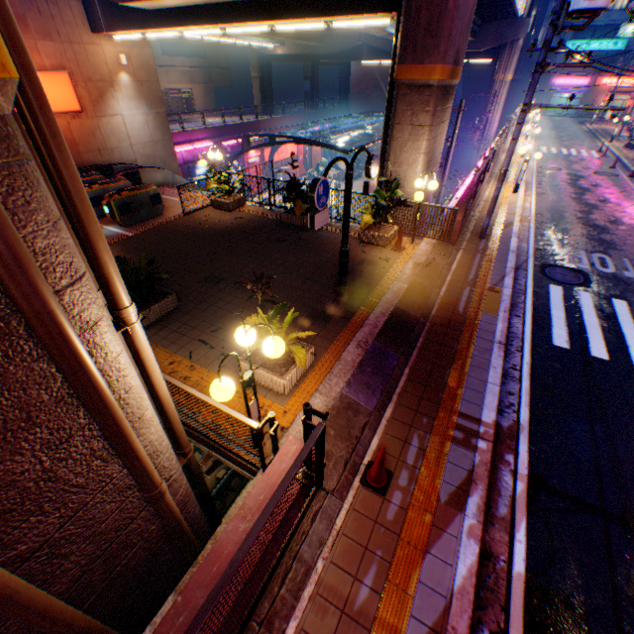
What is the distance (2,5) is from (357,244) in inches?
384

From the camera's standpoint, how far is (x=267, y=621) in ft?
11.4

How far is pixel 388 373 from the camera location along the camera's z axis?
6.35m

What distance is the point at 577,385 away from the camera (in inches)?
257

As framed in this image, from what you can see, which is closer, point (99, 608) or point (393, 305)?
point (99, 608)

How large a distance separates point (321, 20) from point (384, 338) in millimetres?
11397

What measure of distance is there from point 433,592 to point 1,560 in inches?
166

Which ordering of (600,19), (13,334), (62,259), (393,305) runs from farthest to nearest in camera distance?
(600,19)
(393,305)
(62,259)
(13,334)

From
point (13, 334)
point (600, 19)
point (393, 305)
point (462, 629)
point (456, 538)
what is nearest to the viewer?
point (13, 334)

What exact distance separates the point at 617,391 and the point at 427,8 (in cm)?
1061

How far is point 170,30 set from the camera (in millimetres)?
13641

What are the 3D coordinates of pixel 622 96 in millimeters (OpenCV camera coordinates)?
(50011, -36069, 51875)

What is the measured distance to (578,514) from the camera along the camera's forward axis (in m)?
4.59

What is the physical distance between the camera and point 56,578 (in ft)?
9.50

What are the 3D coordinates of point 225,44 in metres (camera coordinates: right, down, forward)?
(-14.46, -43.07, 50.03)

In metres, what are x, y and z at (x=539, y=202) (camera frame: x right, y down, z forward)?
(11.40, -5.87, 16.25)

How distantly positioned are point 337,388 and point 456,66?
11.2 meters

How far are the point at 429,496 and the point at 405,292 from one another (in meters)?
5.16

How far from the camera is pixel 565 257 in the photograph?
11.3 metres

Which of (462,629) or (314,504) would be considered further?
(314,504)

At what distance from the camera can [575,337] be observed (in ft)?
25.4

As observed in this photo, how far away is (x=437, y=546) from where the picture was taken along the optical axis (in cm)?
408

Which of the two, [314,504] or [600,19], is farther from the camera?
[600,19]
